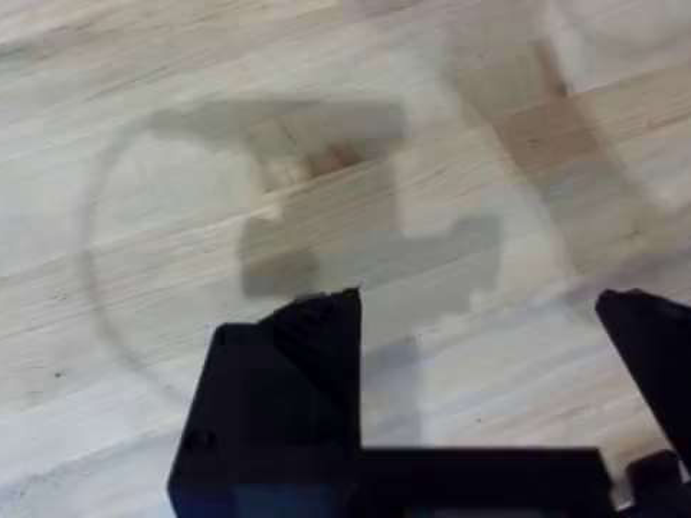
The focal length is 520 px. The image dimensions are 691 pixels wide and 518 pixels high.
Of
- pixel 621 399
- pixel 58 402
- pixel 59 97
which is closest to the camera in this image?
pixel 59 97

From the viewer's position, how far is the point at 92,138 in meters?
0.353

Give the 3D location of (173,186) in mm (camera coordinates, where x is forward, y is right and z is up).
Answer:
(364, -118, 50)

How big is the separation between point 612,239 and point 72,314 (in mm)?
410

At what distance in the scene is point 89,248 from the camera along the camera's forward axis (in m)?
0.363

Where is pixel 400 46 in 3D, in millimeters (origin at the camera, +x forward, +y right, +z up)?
(370, 39, 150)

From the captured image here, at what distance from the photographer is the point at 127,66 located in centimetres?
34.9

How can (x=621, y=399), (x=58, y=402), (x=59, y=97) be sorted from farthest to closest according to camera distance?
1. (x=621, y=399)
2. (x=58, y=402)
3. (x=59, y=97)

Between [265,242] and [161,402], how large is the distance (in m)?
0.140

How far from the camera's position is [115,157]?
356 millimetres

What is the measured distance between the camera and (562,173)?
0.401 meters

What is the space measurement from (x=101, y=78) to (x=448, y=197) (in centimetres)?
25.1

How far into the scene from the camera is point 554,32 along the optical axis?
1.258ft

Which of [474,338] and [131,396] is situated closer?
[131,396]

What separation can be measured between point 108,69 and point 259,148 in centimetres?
10.7

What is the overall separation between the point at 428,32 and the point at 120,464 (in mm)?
384

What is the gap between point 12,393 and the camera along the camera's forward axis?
0.371m

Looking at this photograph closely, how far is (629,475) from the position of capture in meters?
0.450

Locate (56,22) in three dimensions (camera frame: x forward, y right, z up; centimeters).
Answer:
(33.9, -18.3, 15.0)

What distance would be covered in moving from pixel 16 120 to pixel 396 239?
0.265 meters

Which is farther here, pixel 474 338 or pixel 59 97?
pixel 474 338

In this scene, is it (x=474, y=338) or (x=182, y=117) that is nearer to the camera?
(x=182, y=117)

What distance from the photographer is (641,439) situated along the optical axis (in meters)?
0.449
